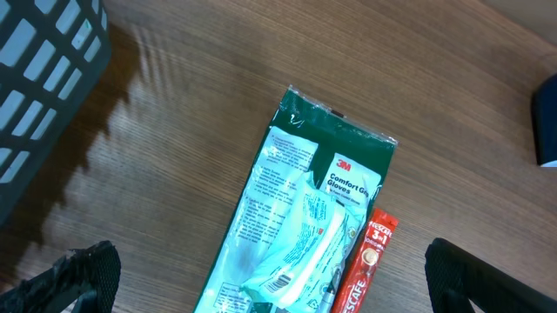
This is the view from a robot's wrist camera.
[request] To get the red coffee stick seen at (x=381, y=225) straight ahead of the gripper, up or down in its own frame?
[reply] Down.
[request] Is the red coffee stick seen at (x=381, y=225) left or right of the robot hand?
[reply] Right.
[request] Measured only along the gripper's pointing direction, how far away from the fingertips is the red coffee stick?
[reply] 6.7 in.
